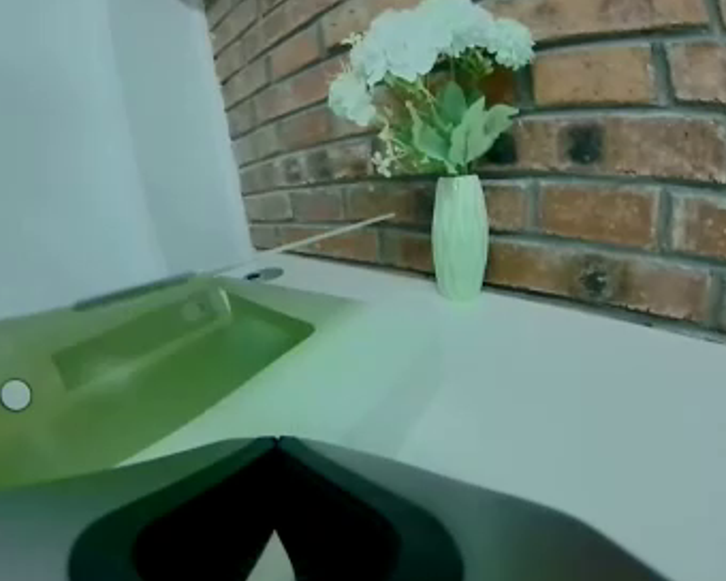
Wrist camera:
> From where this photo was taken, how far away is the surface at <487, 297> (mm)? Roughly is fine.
approximately 349 millimeters
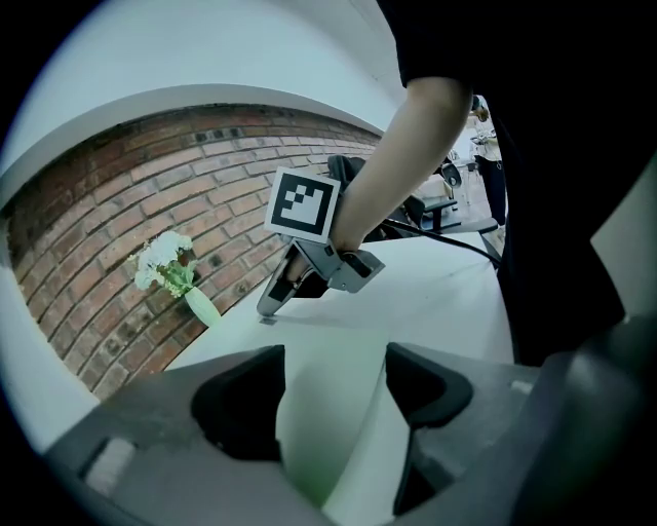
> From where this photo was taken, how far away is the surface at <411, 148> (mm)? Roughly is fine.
approximately 119 millimeters
